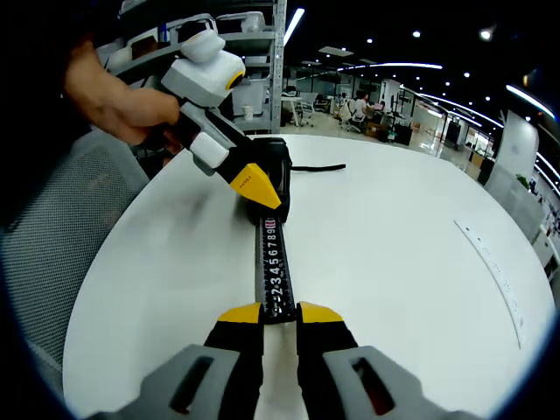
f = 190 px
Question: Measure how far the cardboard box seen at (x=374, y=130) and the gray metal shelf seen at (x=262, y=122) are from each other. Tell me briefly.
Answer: That's roughly 163.7 in.

